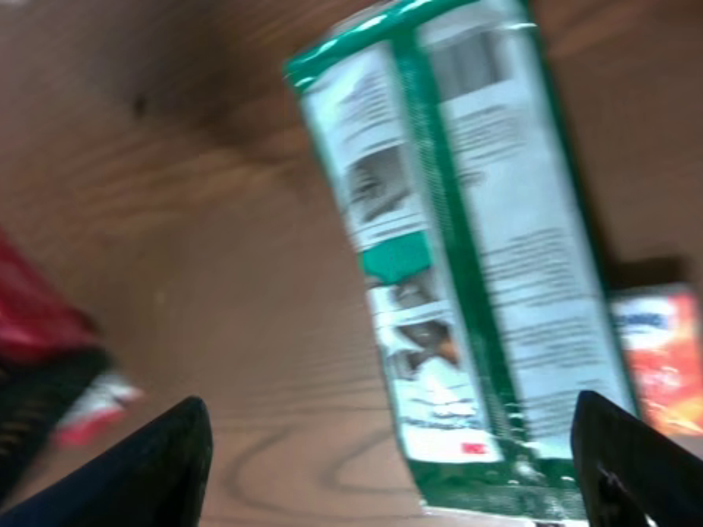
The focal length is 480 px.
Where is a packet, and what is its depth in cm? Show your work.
Pixel: (423, 90)
Edge pixels: (367, 292), (586, 235)
Span in the image = sqrt((586 - 367)^2 + (292 - 235)^2) = 226 px
Actual span: about 11.8 cm
Distance = focal length * actual span / span in the image = 480 * 11.8 / 226 = 25.1 cm
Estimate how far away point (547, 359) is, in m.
0.241
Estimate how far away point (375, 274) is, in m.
0.265
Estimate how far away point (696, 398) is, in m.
0.228
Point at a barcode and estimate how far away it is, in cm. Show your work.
Pixel: (466, 59)
Edge pixels: (435, 73), (497, 54)
Span in the image = sqrt((497 - 435)^2 + (73 - 54)^2) = 65 px
Actual span: about 3.2 cm
Distance = focal length * actual span / span in the image = 480 * 3.2 / 65 = 23.6 cm
